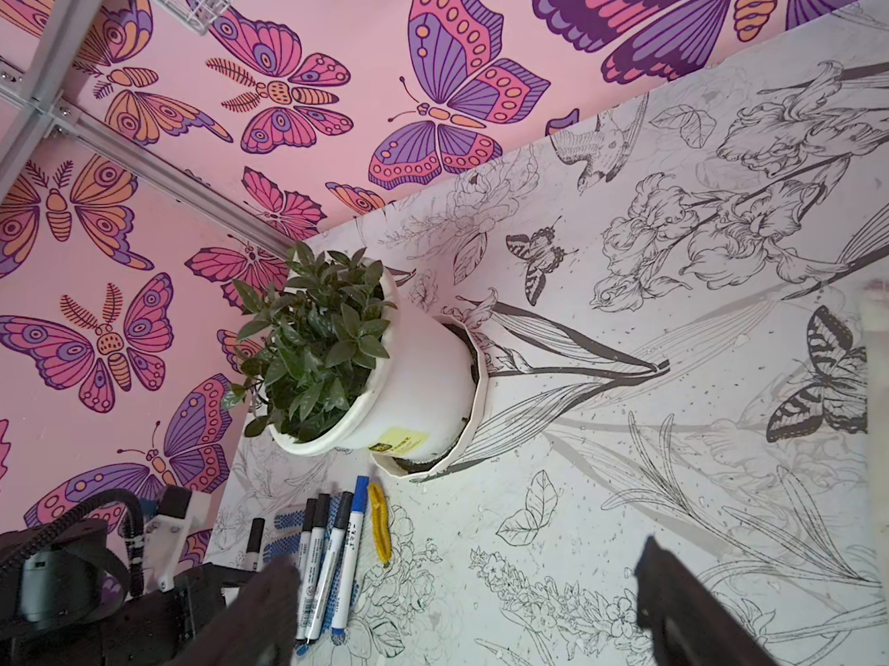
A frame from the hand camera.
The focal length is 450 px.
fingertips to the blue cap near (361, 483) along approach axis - 30cm
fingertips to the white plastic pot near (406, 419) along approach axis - 25cm
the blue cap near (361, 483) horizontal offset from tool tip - Left 11cm
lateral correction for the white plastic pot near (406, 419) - Left
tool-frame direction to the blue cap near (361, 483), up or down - Down
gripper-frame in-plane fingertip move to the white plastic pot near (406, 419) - Left 5cm / down 16cm
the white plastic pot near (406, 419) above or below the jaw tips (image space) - Above
